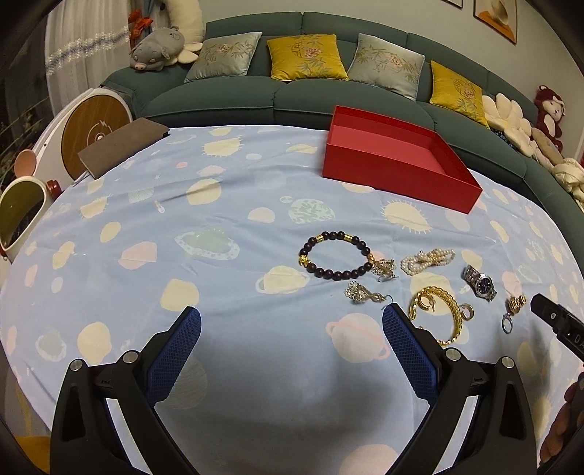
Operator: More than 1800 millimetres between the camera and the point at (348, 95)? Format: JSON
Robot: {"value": false}
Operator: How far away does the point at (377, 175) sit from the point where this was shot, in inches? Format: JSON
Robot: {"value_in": 10.7}
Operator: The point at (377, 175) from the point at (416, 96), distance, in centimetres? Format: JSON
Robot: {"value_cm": 118.9}
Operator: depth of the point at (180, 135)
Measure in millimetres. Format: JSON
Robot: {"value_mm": 401}
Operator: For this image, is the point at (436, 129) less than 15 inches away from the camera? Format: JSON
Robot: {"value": false}
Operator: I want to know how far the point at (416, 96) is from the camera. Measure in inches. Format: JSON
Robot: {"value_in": 37.5}
